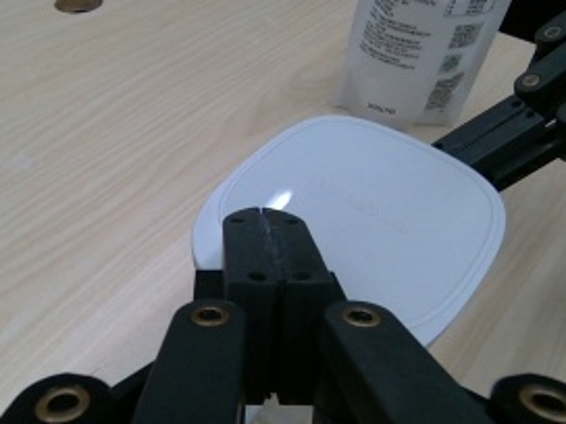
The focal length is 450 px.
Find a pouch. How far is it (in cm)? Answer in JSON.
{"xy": [415, 53], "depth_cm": 29.2}
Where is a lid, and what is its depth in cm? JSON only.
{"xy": [383, 208], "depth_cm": 12.1}
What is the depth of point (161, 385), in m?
0.060
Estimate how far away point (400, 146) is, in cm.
13.9
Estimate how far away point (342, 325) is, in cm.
7.3
